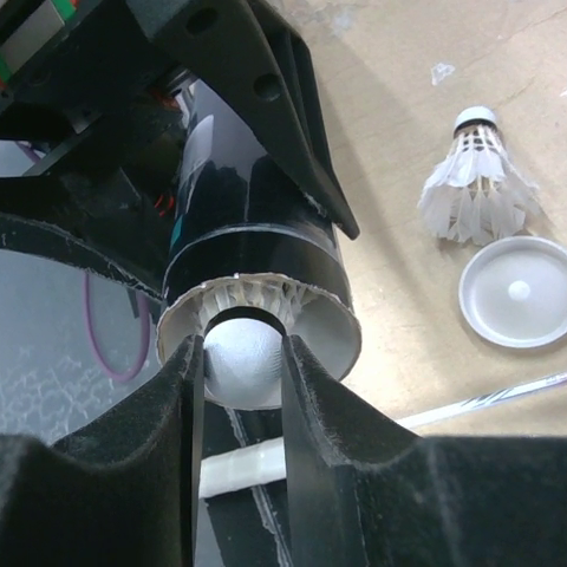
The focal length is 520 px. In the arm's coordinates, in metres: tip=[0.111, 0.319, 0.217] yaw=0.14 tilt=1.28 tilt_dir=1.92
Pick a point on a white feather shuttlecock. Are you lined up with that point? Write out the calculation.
White feather shuttlecock: at (245, 357)
Where the gripper would land if lowered vertically: (243, 344)
Error right in the image: about 0.000 m
Error up in the image: about -0.004 m
Image right, in the arm's axes = (cos(yaw), sin(yaw)) = (cos(0.14), sin(0.14)) = (0.990, 0.140)
Image up, in the arm's axes = (-sin(yaw), cos(yaw)) = (-0.140, 0.990)
Move = error right * image right + error up * image up = 0.000 * (0.990, 0.140) + (-0.004) * (-0.140, 0.990) = (0.001, -0.004) m
Target = tip + move = (0.111, 0.319) + (0.001, -0.004) = (0.112, 0.315) m
Distance to move = sqrt(0.001^2 + (-0.004)^2) = 0.004 m
Lined up (within 0.02 m)? 0.004 < 0.02, so yes
